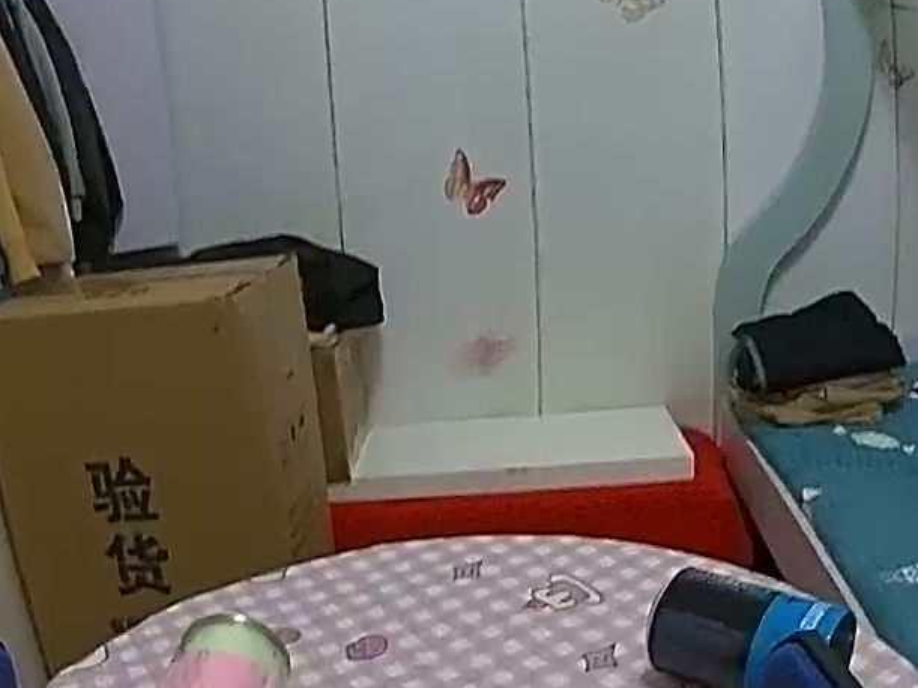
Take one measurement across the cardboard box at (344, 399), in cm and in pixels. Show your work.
Actual span ≈ 29.1 cm
Opposite edges: (344, 332), (344, 481)
Apparent span = 481 - 332 = 149 px
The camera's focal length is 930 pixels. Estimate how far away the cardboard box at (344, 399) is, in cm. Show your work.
Depth = focal length * actual span / apparent span = 930 * 29.1 / 149 = 181.6 cm
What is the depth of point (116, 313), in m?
1.220
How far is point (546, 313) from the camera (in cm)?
190.1
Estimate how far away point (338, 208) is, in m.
1.886
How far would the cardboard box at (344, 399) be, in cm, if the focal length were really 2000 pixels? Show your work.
Depth = focal length * actual span / apparent span = 2000 * 29.1 / 149 = 390.6 cm
